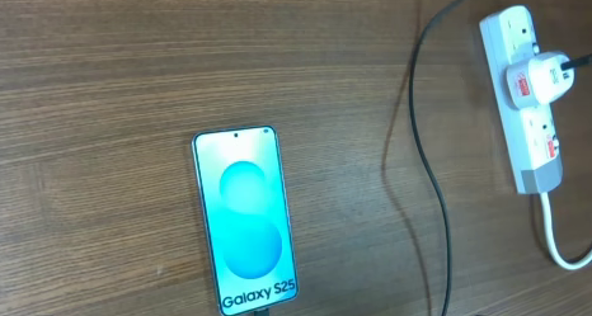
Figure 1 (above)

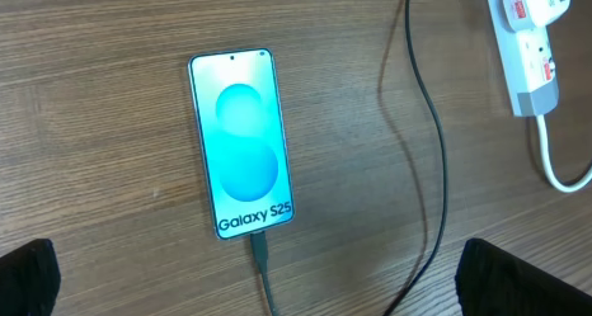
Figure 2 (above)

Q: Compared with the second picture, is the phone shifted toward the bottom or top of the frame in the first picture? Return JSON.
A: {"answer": "bottom"}
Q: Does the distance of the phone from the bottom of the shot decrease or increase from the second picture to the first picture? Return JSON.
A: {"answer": "decrease"}
